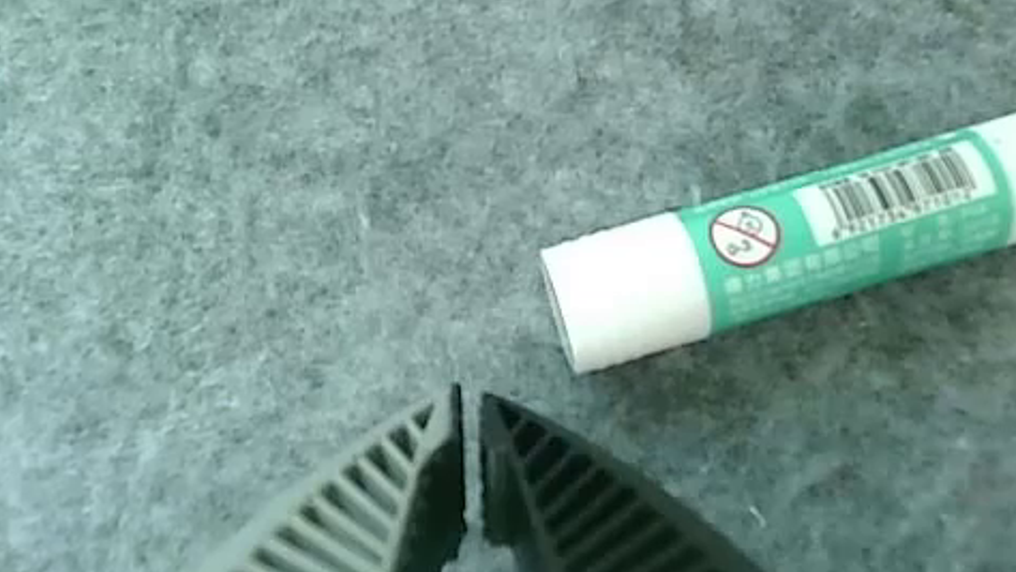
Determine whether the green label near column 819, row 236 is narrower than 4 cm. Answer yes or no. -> Yes
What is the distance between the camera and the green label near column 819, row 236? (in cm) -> About 13.9 cm.
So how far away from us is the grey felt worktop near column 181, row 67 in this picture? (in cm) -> I'd say 16.7 cm.
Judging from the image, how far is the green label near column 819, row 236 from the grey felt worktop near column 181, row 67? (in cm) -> Around 11.0 cm, point to point.
